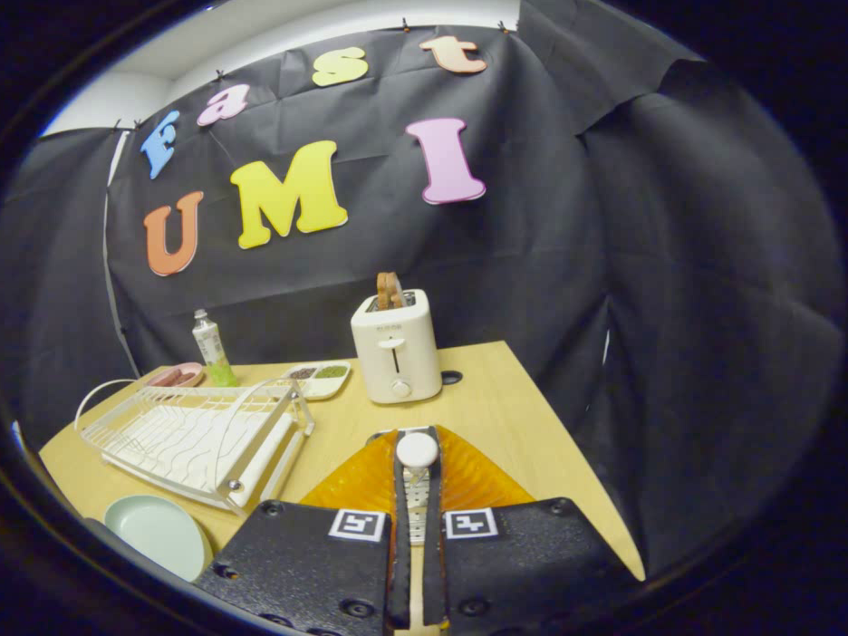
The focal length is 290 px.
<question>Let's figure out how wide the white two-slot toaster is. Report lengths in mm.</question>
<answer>118</answer>
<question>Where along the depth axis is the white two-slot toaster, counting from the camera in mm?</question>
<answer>421</answer>
